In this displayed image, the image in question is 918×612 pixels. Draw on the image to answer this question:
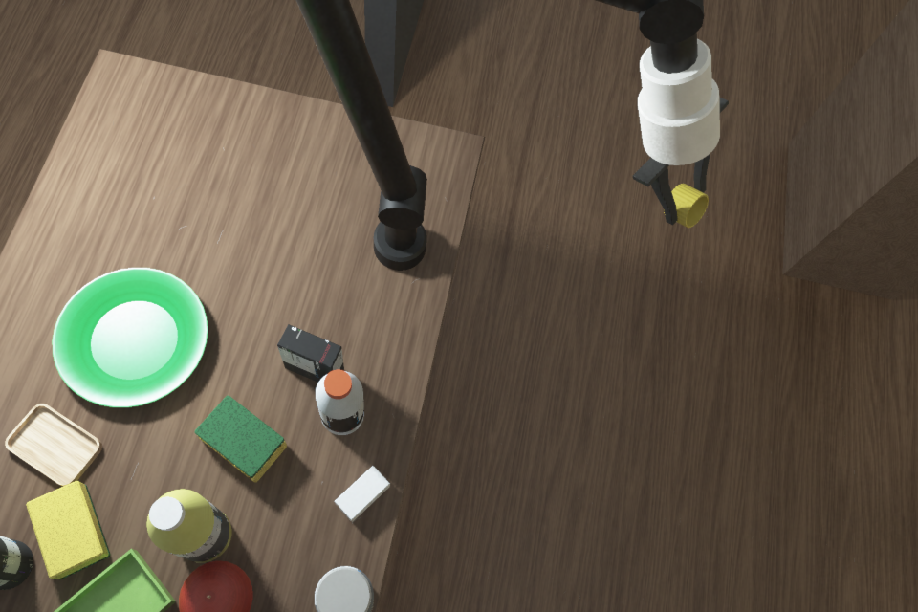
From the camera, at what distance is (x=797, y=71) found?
2287 mm

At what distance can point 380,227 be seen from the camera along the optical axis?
3.461ft

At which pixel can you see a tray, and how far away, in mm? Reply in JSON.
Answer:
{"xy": [54, 445], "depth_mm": 940}

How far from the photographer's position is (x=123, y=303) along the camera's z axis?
3.324 feet

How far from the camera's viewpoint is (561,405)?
6.028 feet

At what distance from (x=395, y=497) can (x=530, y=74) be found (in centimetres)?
153.3

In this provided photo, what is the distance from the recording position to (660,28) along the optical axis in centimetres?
69.0

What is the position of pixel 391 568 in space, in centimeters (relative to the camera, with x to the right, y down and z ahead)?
(-14.2, 55.1, 166.7)

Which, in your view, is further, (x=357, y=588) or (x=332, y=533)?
(x=332, y=533)

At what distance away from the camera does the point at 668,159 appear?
0.81 meters

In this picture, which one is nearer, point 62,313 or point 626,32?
point 62,313

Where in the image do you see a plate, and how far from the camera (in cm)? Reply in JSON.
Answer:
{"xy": [129, 338], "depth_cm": 99.7}

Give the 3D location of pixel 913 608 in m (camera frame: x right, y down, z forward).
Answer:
(0.996, 0.663, 1.740)

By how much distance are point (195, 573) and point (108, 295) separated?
1.233 feet

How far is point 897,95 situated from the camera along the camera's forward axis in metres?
1.65

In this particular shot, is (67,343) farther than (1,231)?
No

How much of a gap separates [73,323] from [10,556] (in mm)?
285

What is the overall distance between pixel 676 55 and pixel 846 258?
1382 millimetres

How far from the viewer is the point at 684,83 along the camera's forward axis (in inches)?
28.93
